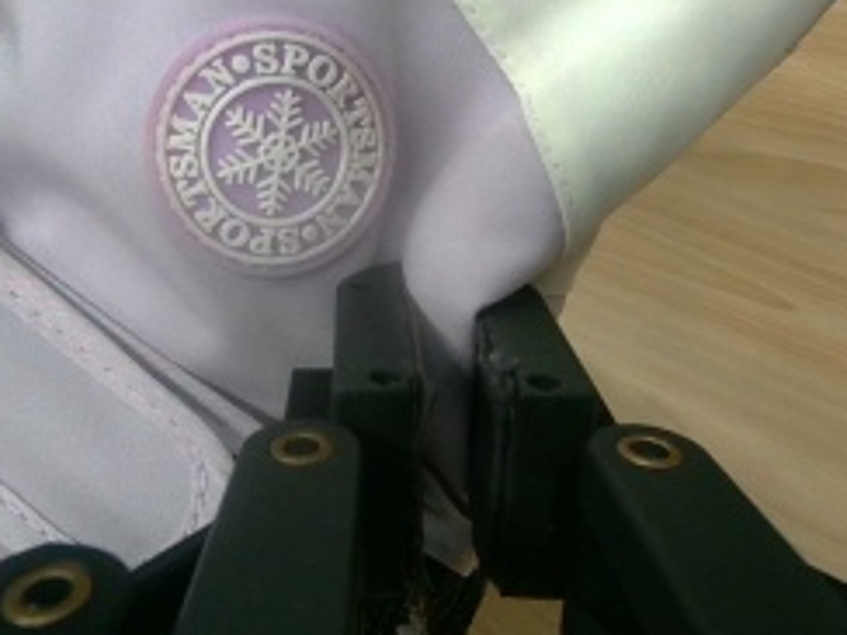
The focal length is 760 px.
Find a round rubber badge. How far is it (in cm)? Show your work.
Pixel: (269, 147)
Opposite edges: (272, 29), (272, 265)
Apparent size = 265 - 29 = 236 px
Real size ≈ 2.5 cm
Distance = focal length · real size / apparent size = 760 · 2.5 / 236 = 8.1 cm
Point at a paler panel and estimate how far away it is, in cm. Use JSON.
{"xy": [633, 43], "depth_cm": 8.1}
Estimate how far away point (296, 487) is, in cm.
6.2
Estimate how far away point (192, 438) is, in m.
0.082
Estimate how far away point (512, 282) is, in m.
0.092
